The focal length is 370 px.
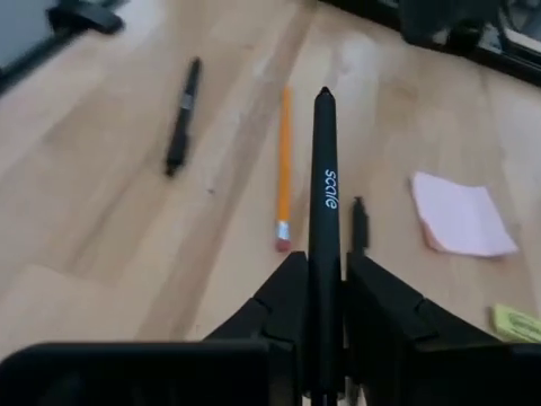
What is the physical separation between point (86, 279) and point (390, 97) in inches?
13.12

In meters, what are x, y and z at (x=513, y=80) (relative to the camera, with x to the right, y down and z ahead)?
(0.339, -0.171, 0.488)

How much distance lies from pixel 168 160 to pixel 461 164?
0.888 feet

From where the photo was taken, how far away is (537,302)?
26.2cm

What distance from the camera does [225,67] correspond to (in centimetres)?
34.9

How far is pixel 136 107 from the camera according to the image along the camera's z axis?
28.9 cm

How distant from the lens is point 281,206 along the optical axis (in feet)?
0.846

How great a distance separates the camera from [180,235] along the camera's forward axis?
23.1 centimetres

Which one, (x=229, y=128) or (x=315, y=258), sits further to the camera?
(x=229, y=128)

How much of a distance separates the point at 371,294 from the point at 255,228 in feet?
0.570

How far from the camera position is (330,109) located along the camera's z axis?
153mm

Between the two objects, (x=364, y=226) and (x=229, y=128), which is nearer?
(x=364, y=226)

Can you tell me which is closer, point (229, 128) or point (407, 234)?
point (407, 234)

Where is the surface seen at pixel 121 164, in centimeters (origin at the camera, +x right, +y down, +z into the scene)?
(-10.2, -2.6, 25.3)

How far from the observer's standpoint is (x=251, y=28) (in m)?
0.404

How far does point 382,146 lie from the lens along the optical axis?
1.090 ft

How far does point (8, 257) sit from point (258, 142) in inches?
7.12
